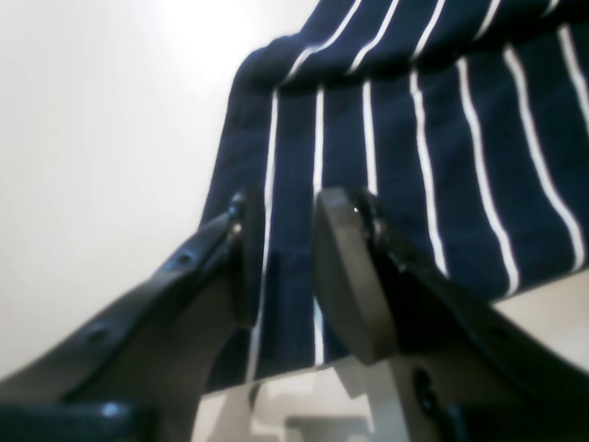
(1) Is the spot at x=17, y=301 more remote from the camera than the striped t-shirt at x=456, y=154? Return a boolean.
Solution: true
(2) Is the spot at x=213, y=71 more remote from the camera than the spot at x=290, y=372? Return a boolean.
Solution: true
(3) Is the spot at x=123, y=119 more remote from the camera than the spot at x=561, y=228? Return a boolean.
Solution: true
